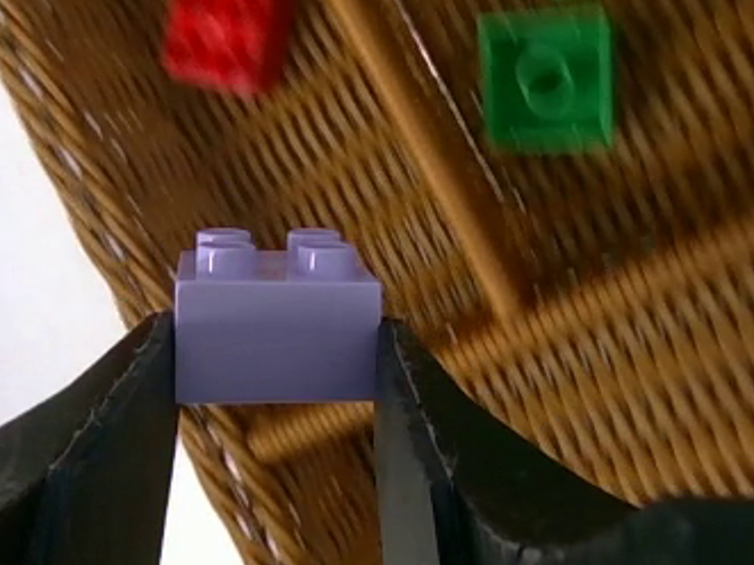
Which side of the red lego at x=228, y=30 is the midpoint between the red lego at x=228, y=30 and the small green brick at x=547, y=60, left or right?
right
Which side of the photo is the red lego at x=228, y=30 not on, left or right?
right
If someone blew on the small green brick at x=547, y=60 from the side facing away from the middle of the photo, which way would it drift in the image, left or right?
left
